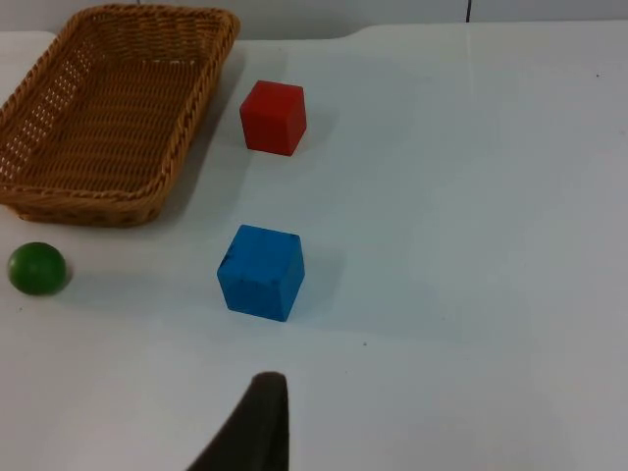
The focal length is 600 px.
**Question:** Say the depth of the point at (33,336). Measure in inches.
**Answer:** The point at (33,336) sits about 18.5 inches away.

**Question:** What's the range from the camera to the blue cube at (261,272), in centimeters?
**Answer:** The camera is 42.8 centimeters from the blue cube at (261,272).

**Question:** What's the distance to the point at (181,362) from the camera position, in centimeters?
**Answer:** It's 44.4 centimeters away.

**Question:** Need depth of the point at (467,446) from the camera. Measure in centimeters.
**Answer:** Approximately 38.7 centimeters.

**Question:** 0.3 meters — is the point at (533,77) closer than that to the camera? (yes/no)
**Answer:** no

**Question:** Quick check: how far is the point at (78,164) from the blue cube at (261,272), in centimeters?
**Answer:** approx 25.9 centimeters

